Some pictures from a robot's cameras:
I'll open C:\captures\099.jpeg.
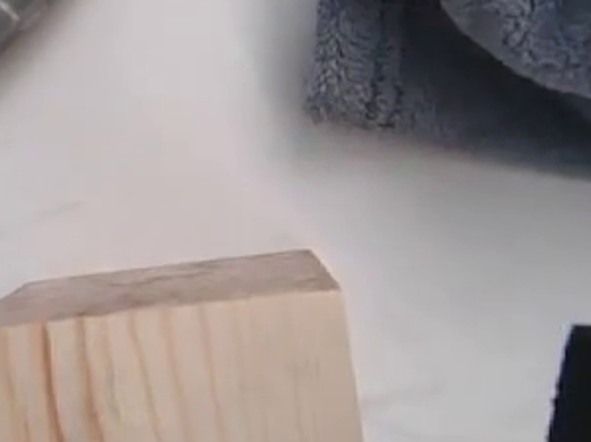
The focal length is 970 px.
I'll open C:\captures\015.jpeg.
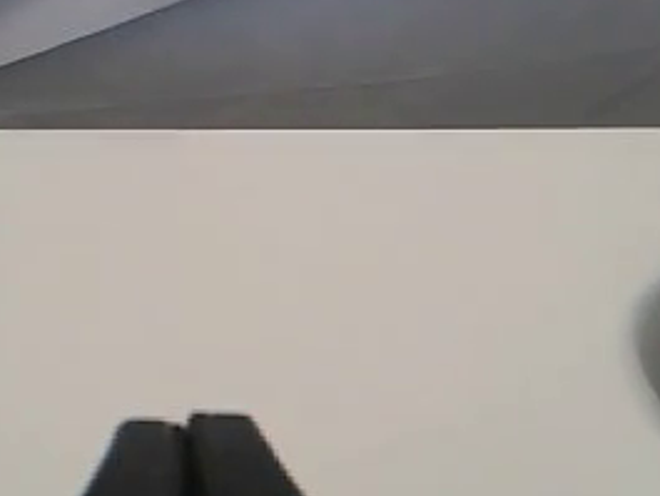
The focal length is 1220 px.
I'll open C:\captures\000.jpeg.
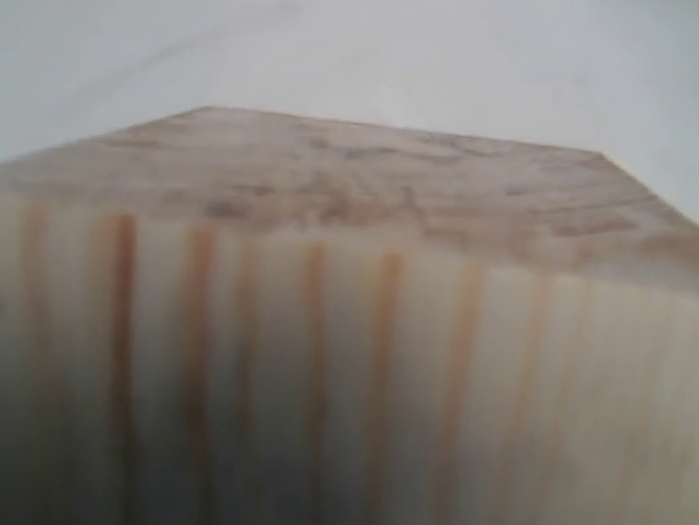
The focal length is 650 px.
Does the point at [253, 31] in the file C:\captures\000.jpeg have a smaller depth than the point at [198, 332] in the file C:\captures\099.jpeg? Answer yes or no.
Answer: Yes.
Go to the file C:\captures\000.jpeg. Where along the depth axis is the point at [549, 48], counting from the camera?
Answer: 11.9 cm.
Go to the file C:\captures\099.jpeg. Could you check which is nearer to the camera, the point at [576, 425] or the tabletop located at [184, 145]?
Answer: The point at [576, 425].
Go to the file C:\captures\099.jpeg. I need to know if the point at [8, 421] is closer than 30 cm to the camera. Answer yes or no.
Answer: Yes.
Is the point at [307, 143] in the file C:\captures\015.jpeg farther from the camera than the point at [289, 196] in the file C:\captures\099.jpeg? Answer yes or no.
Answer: Yes.
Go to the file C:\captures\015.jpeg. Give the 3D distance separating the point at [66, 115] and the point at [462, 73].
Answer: 35.2 cm.
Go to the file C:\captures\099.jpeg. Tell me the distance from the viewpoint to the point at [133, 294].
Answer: 21.2 cm.
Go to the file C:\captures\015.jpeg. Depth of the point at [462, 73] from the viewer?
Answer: 109.4 cm.
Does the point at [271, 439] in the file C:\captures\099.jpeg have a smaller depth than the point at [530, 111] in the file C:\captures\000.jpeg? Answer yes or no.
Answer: No.
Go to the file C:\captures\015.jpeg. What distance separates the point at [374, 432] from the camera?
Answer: 45.2 cm.
